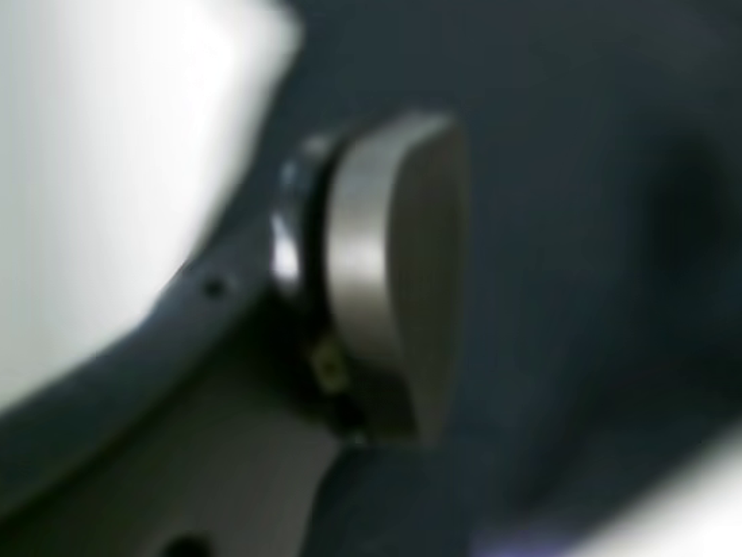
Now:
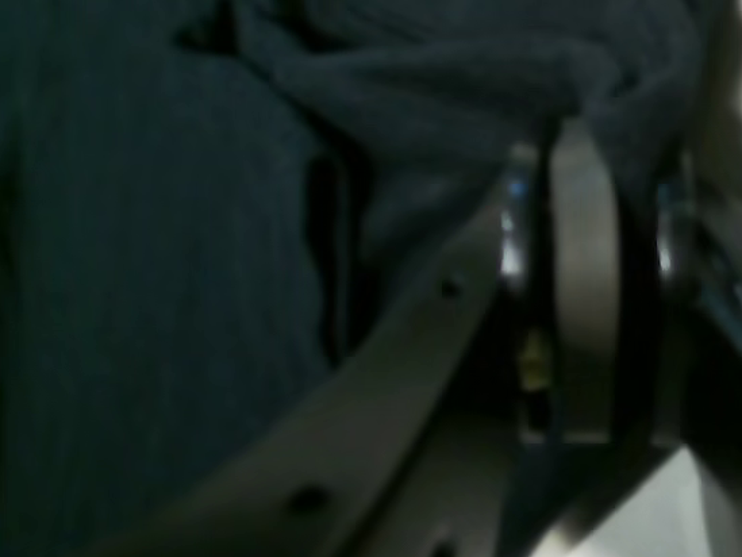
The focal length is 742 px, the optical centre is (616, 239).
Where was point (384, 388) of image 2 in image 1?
on the gripper
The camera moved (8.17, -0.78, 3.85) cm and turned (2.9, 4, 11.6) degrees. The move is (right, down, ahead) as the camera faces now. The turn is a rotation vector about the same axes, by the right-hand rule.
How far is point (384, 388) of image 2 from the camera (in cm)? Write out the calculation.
Same point in image 1: it moves with the camera, so can't triangulate
Estimated depth ≈ 7.0 cm
